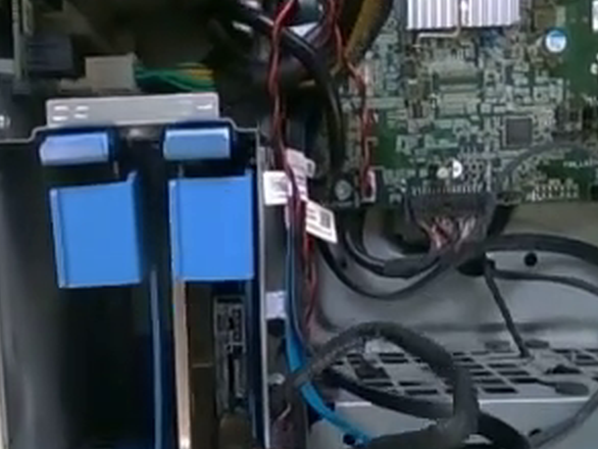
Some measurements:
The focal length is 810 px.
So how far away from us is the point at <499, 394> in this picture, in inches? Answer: About 11.0 in
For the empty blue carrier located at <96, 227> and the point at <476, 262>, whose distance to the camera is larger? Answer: The point at <476, 262>
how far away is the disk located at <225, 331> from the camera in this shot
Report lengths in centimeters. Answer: About 21.1 cm
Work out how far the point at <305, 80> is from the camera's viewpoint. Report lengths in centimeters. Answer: About 29.4 cm
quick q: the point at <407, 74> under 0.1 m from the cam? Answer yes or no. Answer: No
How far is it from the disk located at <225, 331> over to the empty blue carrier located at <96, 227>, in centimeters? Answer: About 4.3 cm
